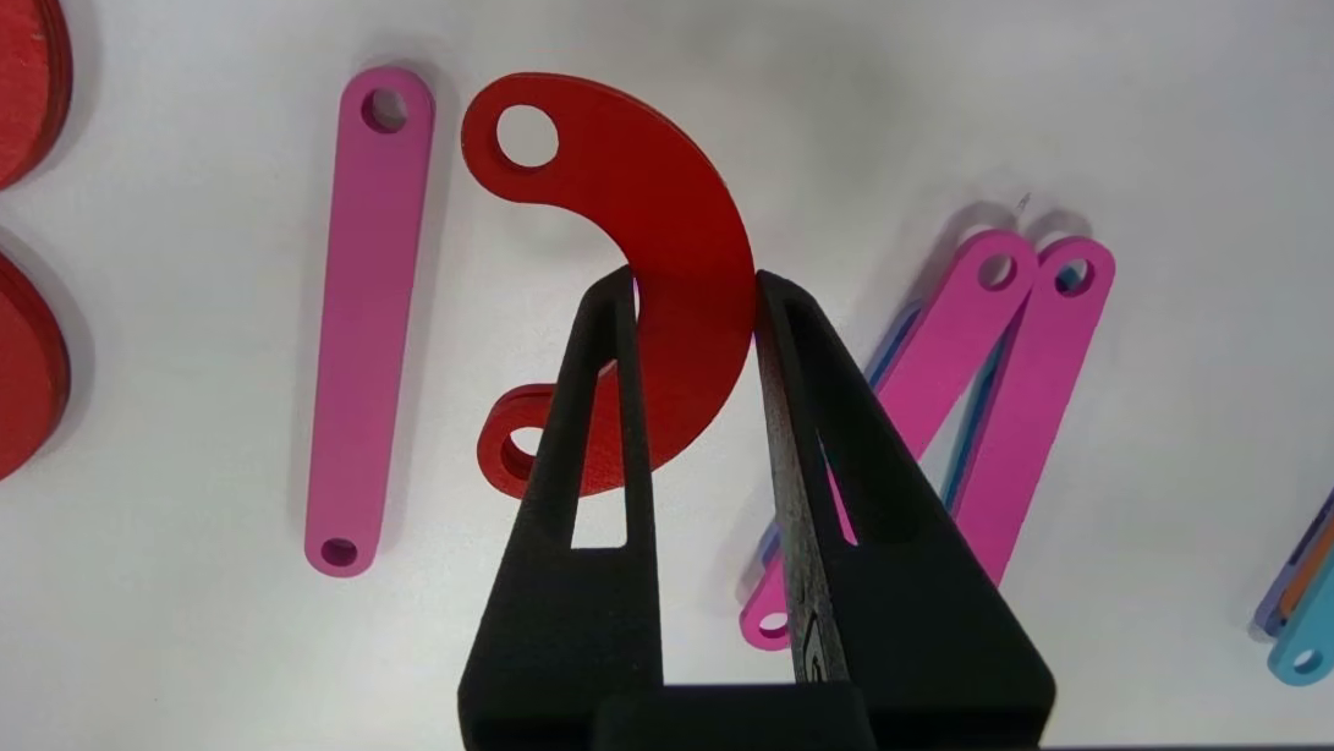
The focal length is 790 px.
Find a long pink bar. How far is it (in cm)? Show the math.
Location: (384, 151)
Endpoints: (322, 316), (407, 327)
Size in the image = sqrt((407 - 322)^2 + (327 - 316)^2) = 86 px
Actual size: about 1.9 cm
Depth = focal length * actual size / size in the image = 790 * 1.9 / 86 = 17.5 cm
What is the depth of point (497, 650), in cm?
7.0
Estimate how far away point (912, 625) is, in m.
0.071
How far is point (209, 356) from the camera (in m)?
0.183
